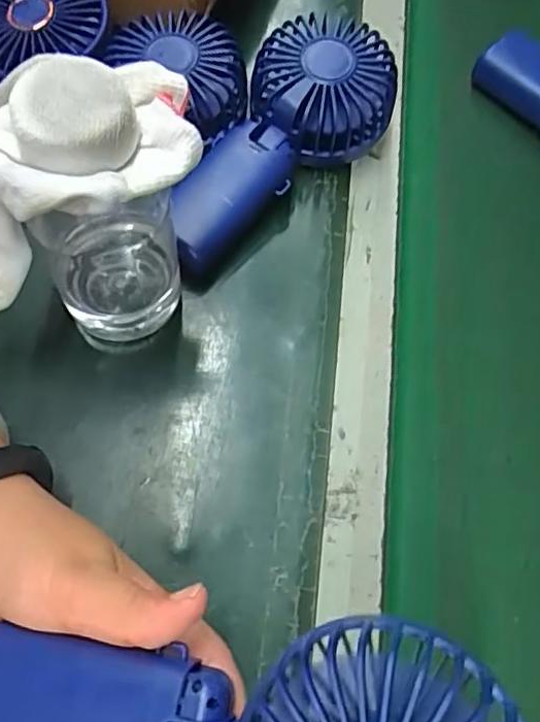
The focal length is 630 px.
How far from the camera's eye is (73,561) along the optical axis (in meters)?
0.224

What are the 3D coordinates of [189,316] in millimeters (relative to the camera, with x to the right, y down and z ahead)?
(-47, -26, 353)

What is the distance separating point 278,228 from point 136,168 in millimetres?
157

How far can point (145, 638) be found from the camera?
0.208 m

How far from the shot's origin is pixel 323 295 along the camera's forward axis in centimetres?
36.4

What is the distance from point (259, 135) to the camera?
1.202 ft

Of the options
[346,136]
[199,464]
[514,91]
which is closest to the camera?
[199,464]

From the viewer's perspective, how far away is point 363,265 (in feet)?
1.253

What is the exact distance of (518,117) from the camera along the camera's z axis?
1.432 feet

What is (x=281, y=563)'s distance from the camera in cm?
30.5

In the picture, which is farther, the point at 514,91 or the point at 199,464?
the point at 514,91

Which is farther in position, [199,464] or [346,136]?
[346,136]

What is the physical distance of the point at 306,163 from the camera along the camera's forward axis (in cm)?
39.3

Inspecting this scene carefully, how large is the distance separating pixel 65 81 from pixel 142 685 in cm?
20.8

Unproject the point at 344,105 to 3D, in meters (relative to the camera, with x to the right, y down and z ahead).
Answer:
(0.042, -0.146, 0.361)

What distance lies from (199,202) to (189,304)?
58 millimetres

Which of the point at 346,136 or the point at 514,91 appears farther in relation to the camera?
the point at 514,91

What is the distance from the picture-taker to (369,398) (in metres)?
0.350

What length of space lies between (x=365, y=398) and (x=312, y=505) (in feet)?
0.227

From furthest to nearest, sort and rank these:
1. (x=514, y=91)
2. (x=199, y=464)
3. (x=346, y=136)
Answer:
(x=514, y=91), (x=346, y=136), (x=199, y=464)

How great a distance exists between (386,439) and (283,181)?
158 mm

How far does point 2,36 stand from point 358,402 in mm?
300

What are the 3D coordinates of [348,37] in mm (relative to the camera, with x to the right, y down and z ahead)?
(46, -192, 374)
